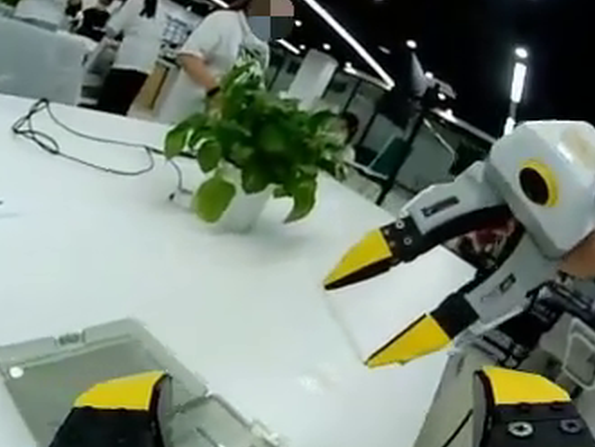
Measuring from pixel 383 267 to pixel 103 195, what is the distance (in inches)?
22.19

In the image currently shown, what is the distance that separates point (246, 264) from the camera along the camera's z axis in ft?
2.19

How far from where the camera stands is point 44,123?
74.4 centimetres

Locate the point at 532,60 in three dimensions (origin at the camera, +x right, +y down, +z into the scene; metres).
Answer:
(2.627, -1.823, 3.390)

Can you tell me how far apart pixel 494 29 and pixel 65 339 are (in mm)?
4409

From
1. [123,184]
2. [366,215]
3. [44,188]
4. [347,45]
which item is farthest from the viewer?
[347,45]

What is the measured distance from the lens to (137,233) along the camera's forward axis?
569 mm

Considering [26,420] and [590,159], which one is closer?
[590,159]

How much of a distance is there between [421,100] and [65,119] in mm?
1834

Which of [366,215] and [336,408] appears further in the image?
[366,215]

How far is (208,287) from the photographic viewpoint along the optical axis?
1.769ft

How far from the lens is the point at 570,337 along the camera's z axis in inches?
74.19

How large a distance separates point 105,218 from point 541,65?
449.7 centimetres

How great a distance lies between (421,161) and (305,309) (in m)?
4.77

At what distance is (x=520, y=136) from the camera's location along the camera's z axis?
17.0cm

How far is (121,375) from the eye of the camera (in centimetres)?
29.3

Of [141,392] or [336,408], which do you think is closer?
[141,392]

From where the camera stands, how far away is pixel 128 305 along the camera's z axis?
0.41m

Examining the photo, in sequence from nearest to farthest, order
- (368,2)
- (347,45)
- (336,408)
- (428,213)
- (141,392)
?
1. (141,392)
2. (428,213)
3. (336,408)
4. (368,2)
5. (347,45)

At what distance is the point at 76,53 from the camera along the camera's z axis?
95.5 cm

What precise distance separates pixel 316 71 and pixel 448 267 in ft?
14.42

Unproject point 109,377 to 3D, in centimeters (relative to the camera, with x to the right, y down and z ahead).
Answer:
(-16.5, 13.4, 28.3)

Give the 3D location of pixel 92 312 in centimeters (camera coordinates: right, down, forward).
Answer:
(-22.7, 10.0, 37.0)
